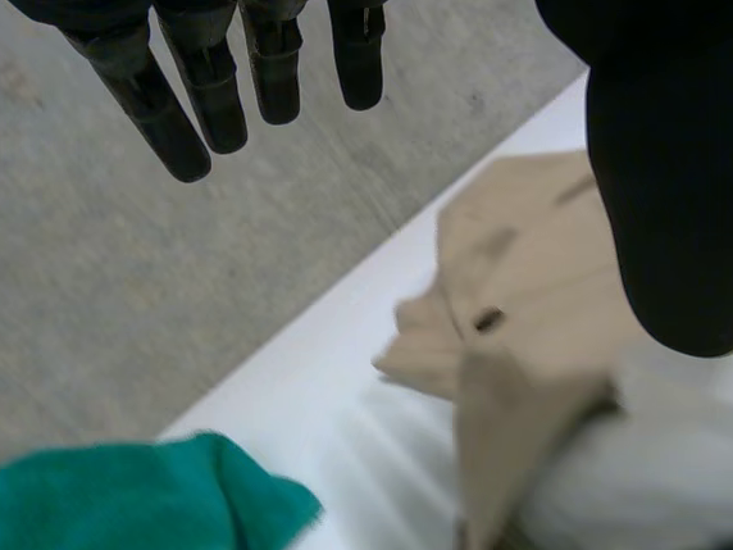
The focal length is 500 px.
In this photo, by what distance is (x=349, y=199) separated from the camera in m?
0.681

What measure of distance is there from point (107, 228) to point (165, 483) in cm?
37.0

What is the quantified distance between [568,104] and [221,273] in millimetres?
537

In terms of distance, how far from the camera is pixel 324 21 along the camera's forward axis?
0.640m

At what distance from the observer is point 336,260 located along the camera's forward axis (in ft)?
2.250

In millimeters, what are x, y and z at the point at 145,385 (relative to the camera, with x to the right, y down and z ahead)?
(-271, 135, 613)

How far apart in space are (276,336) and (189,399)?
0.134 metres

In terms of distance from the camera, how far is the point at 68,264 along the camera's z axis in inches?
22.32

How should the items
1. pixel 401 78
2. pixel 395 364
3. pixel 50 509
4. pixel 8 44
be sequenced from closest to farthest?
pixel 50 509, pixel 395 364, pixel 8 44, pixel 401 78

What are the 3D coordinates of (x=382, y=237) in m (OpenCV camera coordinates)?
(0.022, -0.052, 0.706)

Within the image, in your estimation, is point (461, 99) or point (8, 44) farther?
point (461, 99)

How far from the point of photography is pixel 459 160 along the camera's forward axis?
734mm

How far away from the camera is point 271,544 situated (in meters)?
0.300

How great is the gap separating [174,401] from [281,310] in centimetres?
17.4

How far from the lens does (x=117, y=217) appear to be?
0.580 metres

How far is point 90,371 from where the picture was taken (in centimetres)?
58.8

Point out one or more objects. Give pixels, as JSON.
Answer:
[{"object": "tan shorts", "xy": [536, 335]}]

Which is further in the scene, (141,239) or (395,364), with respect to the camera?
(141,239)
